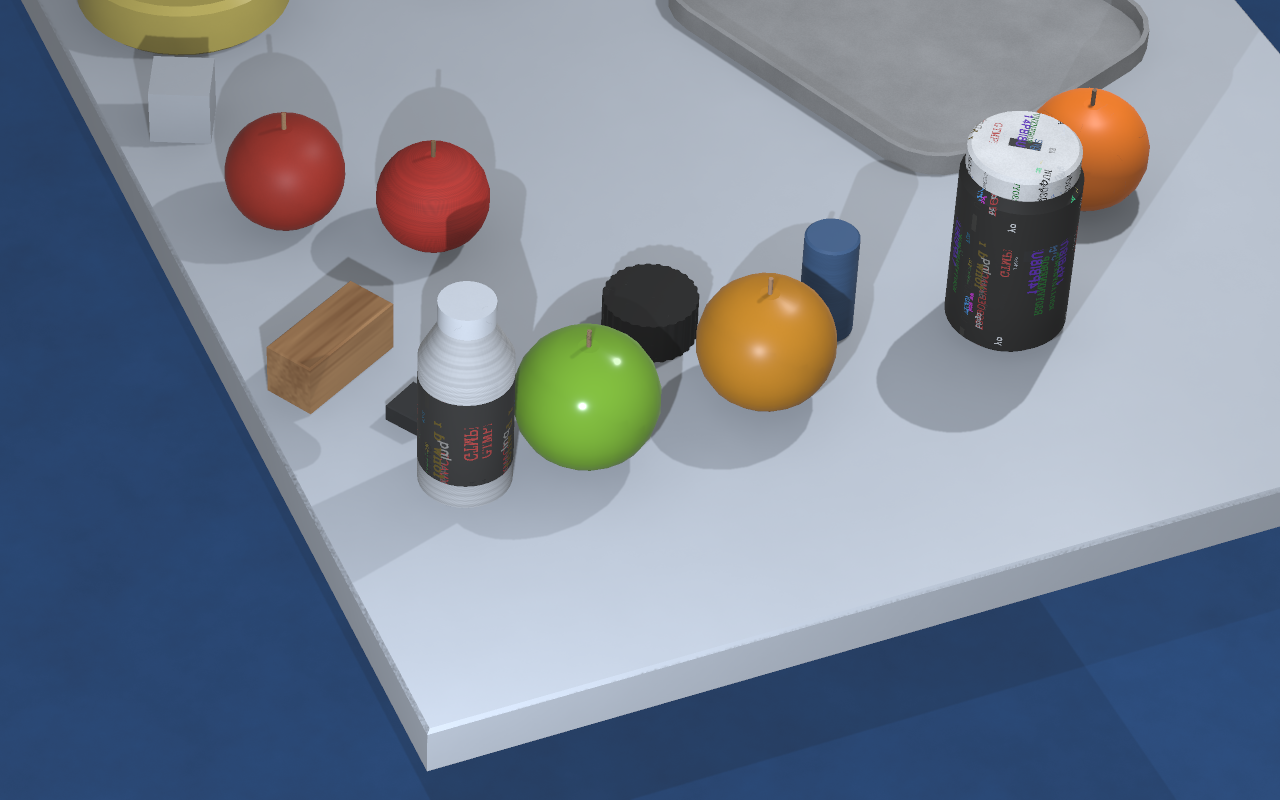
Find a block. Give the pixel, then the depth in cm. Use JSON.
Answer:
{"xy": [330, 347], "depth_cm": 233.4}

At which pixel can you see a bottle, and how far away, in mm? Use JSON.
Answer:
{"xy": [465, 400], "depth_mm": 2246}

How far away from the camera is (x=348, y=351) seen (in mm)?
2345

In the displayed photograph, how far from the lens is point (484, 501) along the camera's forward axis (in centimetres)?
229.6

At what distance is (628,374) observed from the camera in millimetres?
2280

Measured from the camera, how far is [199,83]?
2.488 meters

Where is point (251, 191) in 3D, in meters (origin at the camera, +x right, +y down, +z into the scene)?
(-0.209, -0.112, 2.415)

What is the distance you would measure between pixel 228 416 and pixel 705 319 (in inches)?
46.56

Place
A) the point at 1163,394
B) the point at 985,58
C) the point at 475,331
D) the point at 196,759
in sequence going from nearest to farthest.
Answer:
the point at 475,331 < the point at 1163,394 < the point at 985,58 < the point at 196,759

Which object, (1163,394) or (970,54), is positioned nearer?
(1163,394)

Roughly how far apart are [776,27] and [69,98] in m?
1.273

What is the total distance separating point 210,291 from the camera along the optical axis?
2412 millimetres

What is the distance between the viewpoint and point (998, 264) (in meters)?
2.352

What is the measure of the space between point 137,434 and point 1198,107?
1146 millimetres

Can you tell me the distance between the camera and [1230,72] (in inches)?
101.74

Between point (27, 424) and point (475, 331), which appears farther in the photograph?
point (27, 424)

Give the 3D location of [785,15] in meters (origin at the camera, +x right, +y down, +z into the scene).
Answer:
(0.084, -0.223, 2.603)

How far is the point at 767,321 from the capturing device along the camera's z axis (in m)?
2.313

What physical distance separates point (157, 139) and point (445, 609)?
399 millimetres
